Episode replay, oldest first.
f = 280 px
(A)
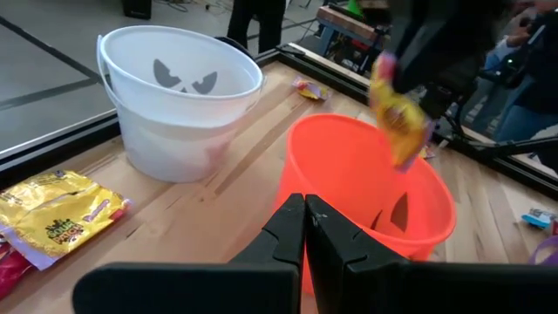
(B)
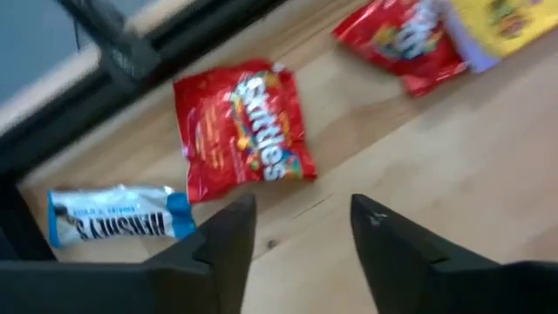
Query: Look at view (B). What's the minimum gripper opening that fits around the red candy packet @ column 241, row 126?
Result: 6.8 cm.
